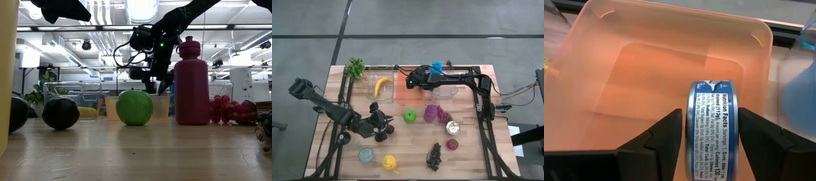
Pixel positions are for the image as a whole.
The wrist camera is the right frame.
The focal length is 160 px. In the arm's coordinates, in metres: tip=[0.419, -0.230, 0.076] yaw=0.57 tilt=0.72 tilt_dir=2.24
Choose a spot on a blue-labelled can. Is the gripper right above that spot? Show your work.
Blue-labelled can: at (712, 127)
Where the gripper would land: (713, 116)
Error right in the picture ≈ -0.001 m
Error up in the picture ≈ -0.008 m
Picture right, in the arm's axes = (cos(yaw), sin(yaw)) = (cos(0.57), sin(0.57)) = (0.842, 0.540)
Picture up, in the arm's axes = (-sin(yaw), cos(yaw)) = (-0.540, 0.842)
Move = error right × picture right + error up × picture up = -0.001 × (0.842, 0.540) + (-0.008) × (-0.540, 0.842) = (0.003, -0.007) m
Target = tip + move = (0.419, -0.230) + (0.003, -0.007) = (0.422, -0.237) m
Distance to move = √(0.003² + (-0.007)²) = 0.008 m
Lined up (within 0.02 m)? 0.008 < 0.02, so yes
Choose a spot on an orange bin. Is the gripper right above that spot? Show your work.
Orange bin: at (628, 66)
Where the gripper would land: (713, 116)
Error right in the picture ≈ -0.107 m
Error up in the picture ≈ 0.082 m
Picture right, in the arm's axes = (cos(yaw), sin(yaw)) = (cos(0.57), sin(0.57)) = (0.842, 0.540)
Picture up, in the arm's axes = (-sin(yaw), cos(yaw)) = (-0.540, 0.842)
Move = error right × picture right + error up × picture up = -0.107 × (0.842, 0.540) + 0.082 × (-0.540, 0.842) = (-0.134, 0.011) m
Target = tip + move = (0.419, -0.230) + (-0.134, 0.011) = (0.285, -0.219) m
Distance to move = √((-0.134)² + 0.011²) = 0.134 m
Lined up (within 0.02 m)? 0.134 ≥ 0.02, so no
